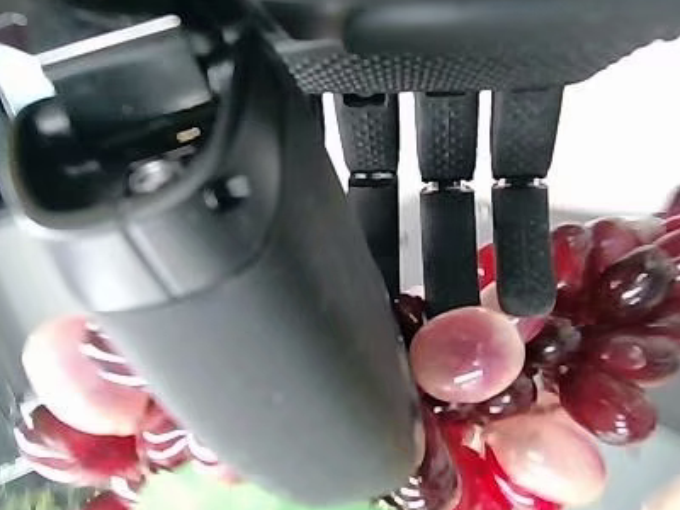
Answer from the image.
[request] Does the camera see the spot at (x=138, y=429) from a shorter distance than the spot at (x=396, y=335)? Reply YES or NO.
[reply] NO
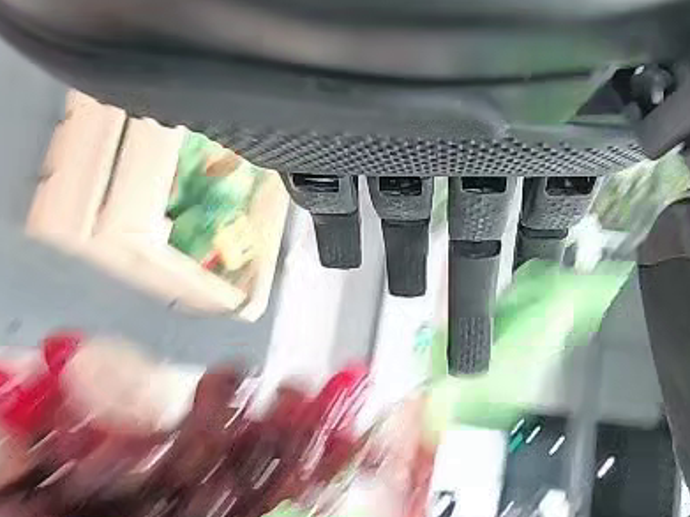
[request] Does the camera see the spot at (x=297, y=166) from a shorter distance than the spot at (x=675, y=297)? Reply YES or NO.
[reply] NO
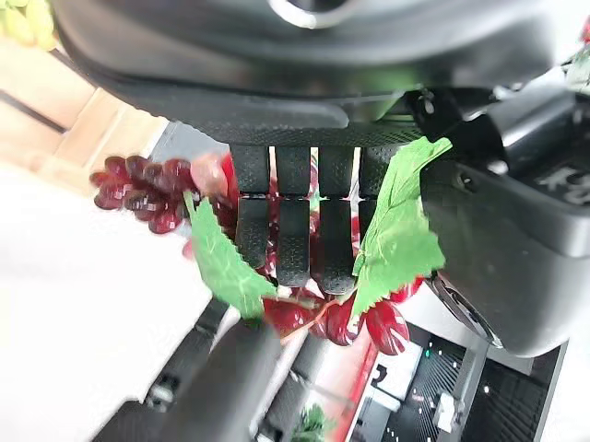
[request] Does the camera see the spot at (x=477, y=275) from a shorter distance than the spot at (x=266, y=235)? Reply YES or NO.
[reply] YES
